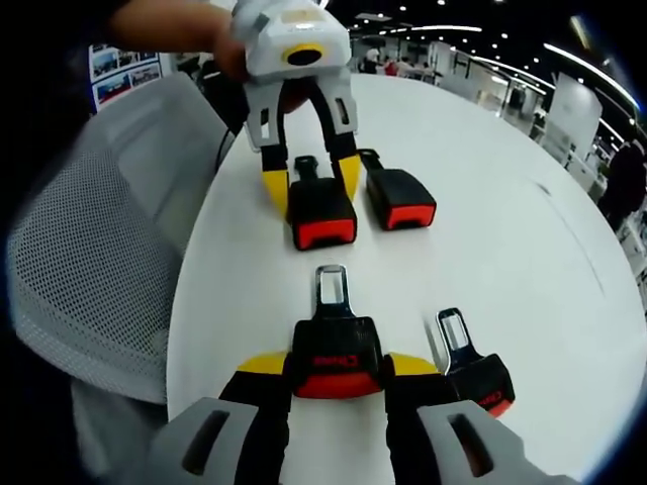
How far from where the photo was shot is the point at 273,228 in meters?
0.196

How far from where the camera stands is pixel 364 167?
0.257 metres

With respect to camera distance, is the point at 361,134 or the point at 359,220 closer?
the point at 359,220

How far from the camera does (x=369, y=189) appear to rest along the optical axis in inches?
8.40

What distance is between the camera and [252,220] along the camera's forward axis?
20.4 cm

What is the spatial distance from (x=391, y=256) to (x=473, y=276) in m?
0.079

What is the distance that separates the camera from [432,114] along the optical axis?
17.98 inches

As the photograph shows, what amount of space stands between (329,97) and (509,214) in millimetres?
260

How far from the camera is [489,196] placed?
0.230 metres

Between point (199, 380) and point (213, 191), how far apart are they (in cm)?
22.0

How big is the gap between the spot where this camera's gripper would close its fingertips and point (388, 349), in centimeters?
3.5

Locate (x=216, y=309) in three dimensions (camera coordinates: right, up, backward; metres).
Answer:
(-0.088, -0.046, -0.146)

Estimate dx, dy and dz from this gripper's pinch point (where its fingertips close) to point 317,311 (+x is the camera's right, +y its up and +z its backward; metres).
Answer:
(-0.012, 0.023, -0.008)

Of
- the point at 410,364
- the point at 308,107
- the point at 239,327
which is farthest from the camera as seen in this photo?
the point at 308,107

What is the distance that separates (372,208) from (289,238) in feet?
0.287

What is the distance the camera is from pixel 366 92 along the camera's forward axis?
0.597m

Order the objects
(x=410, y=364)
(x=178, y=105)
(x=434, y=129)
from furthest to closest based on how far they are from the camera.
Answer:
(x=434, y=129) > (x=178, y=105) > (x=410, y=364)

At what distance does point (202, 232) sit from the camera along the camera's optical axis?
19.7 centimetres

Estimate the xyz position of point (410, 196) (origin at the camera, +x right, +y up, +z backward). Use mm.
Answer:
(72, 48, -177)

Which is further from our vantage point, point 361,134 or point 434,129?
point 434,129

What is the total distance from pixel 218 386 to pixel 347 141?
0.224 meters

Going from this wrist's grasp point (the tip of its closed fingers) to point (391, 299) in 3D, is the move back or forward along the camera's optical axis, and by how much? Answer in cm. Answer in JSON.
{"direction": "forward", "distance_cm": 2.5}

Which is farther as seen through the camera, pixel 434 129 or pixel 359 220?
pixel 434 129

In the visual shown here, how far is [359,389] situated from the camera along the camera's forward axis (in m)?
0.092

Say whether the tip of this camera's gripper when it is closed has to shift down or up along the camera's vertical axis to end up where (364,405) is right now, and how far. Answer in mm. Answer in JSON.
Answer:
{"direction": "down", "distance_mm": 33}

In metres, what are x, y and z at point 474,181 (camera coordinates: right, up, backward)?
(0.212, 0.101, -0.251)

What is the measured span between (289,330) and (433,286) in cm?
11.4
